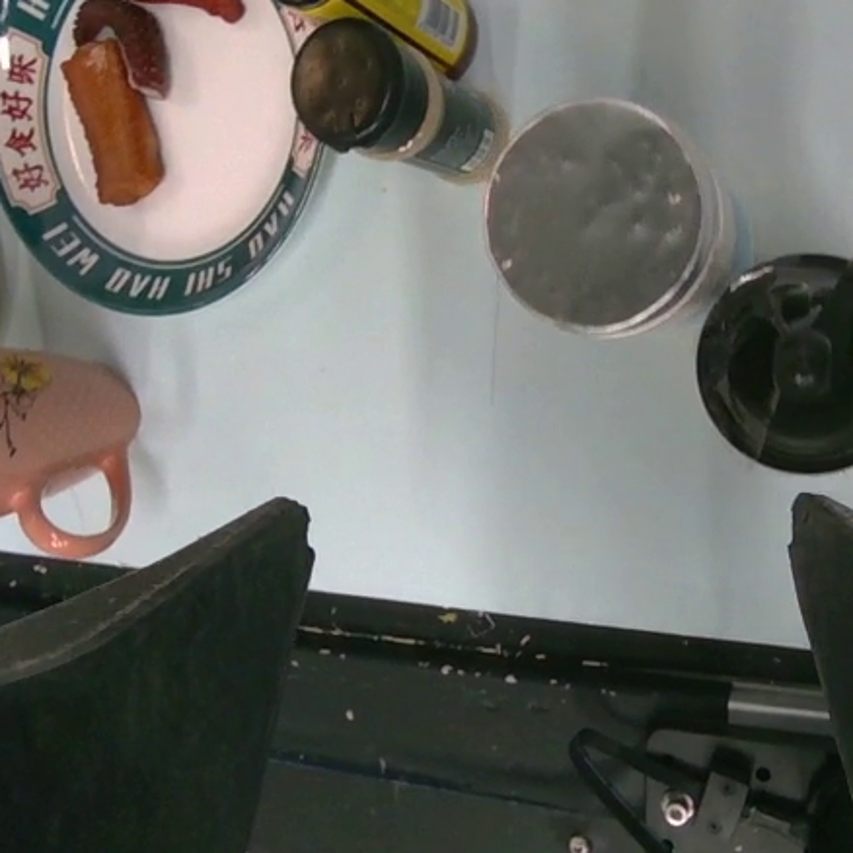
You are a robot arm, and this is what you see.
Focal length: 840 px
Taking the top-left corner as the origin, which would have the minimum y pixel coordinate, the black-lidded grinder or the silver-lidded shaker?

The silver-lidded shaker.

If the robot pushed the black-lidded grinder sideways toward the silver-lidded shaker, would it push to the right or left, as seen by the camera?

Left.

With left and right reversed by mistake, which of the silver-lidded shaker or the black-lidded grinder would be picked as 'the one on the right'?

The silver-lidded shaker.

